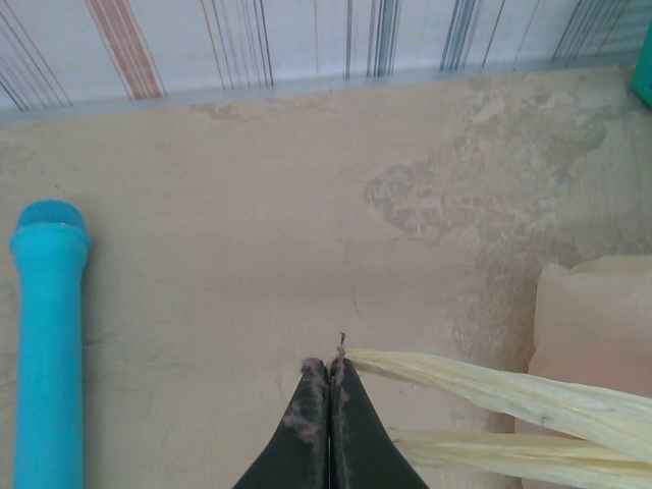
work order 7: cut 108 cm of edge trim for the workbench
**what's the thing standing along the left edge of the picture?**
it's a blue microphone, probably a toy one.

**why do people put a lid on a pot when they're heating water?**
the lid keeps heat and steam in, so the water boils faster.

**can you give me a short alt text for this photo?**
a dark gripper over a worn beige surface, with a blue microphone on one side and pale, twisted strips on the other.

**Need the closer of point (145, 247) and the cylinder @ (46, 346) to the camera.**
The cylinder @ (46, 346)

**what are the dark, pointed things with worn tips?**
they look like the two fingers of the gripper, closed together.

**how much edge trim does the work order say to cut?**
it says to cut 108 cm of edge trim.

